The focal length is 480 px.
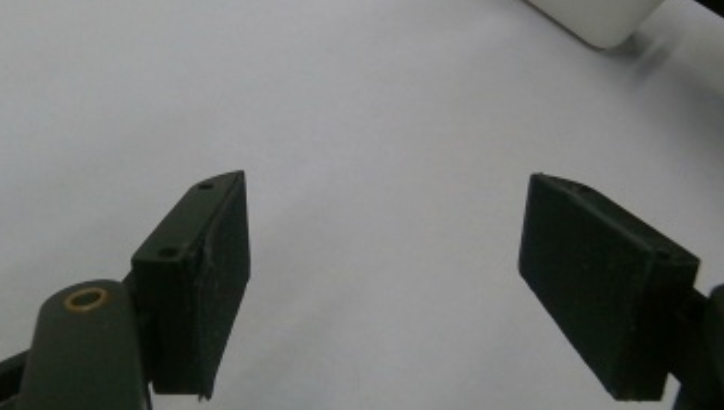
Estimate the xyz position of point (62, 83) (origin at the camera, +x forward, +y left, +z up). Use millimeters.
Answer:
(194, 128, 52)

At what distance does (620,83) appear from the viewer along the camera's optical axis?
0.34 meters

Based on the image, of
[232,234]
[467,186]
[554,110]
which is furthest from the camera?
[554,110]

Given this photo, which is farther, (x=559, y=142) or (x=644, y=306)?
(x=559, y=142)

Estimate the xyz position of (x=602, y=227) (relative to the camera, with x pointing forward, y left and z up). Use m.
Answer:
(0.085, -0.042, -0.004)

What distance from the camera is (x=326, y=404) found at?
0.16 m

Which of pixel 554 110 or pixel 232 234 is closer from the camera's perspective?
pixel 232 234

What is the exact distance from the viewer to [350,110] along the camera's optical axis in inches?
9.47

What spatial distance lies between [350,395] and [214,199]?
0.330 feet

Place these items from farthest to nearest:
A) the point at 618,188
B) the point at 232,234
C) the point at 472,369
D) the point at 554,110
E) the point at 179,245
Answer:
the point at 554,110, the point at 618,188, the point at 472,369, the point at 232,234, the point at 179,245

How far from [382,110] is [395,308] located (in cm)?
10.9

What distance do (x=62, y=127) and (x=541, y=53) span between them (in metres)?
0.29

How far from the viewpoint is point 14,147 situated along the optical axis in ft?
0.56

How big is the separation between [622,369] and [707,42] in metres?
0.47

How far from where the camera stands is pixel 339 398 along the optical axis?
161 millimetres

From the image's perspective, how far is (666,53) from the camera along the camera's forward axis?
39.0cm

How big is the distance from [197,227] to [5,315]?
10.7cm

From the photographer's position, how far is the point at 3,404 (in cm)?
5.9

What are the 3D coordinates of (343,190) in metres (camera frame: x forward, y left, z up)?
(0.211, 0.008, 0.006)

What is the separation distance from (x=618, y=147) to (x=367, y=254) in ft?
0.63

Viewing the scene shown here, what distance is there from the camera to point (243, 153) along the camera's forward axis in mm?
204

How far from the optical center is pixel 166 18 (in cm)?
23.6

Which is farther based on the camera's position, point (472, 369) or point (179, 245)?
point (472, 369)
